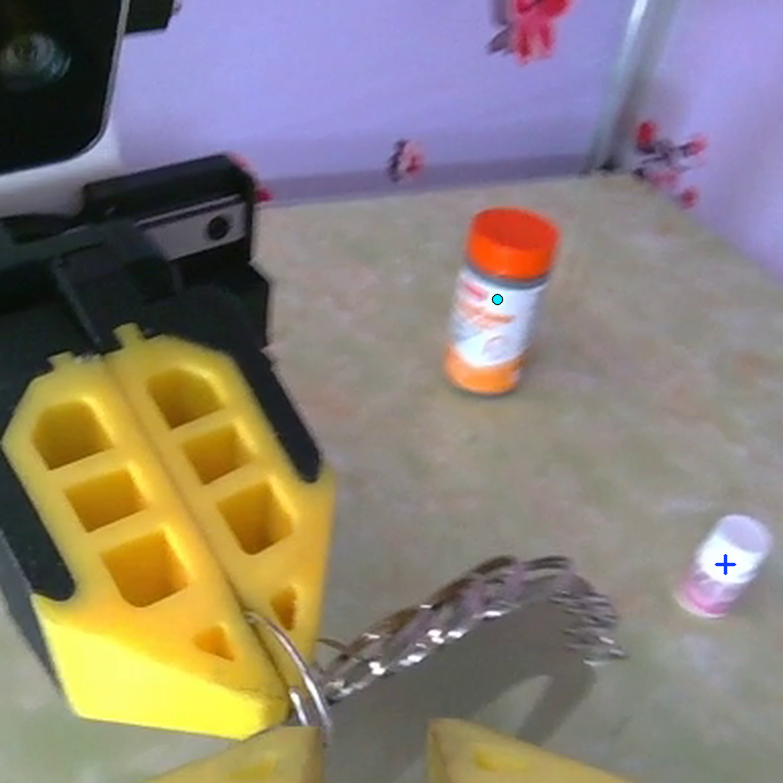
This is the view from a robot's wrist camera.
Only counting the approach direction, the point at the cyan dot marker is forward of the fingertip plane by 38 centimeters.
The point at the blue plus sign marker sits 33 centimeters from the gripper's fingertips.
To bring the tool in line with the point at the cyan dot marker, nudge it right.
